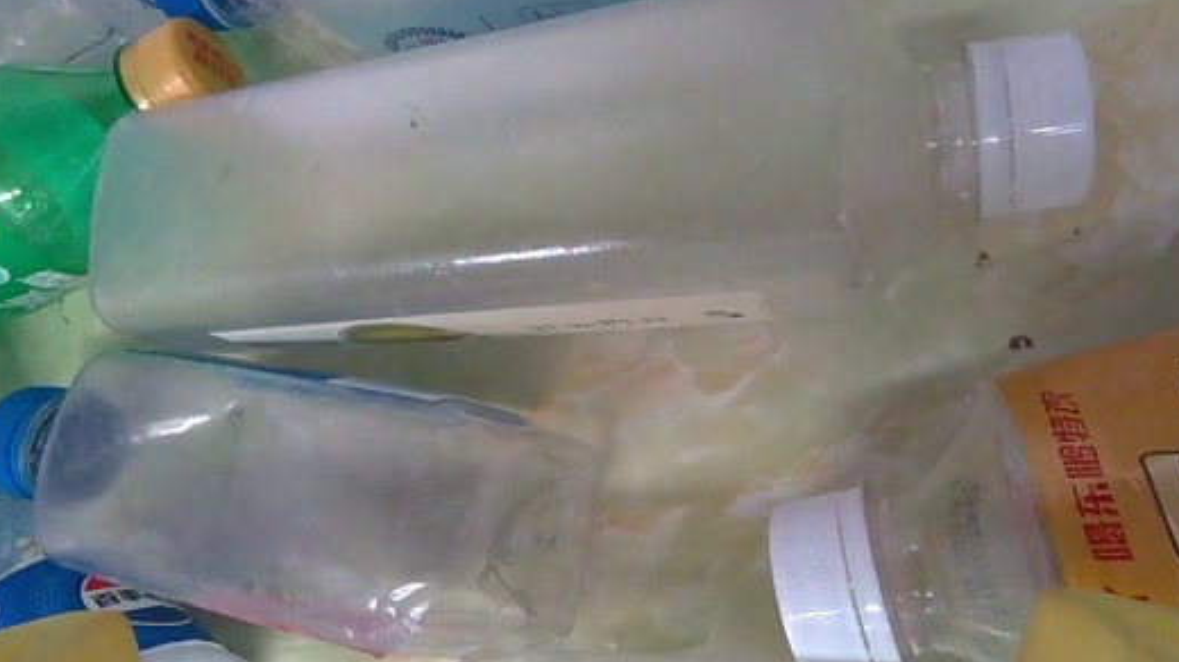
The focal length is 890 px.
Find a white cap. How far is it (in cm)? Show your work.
Location: (1032, 78)
Opposite edges: (1028, 36), (1041, 210)
Size in pixels = sqrt((1041 - 1028)**2 + (210 - 36)**2) = 174 px
Physical size ~ 2.9 cm
Depth = focal length * physical size / size in pixels = 890 * 2.9 / 174 = 14.8 cm
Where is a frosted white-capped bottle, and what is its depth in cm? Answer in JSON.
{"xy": [728, 150], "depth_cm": 14.5}
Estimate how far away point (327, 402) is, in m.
0.18
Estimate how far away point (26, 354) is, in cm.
29.0
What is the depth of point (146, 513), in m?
0.18
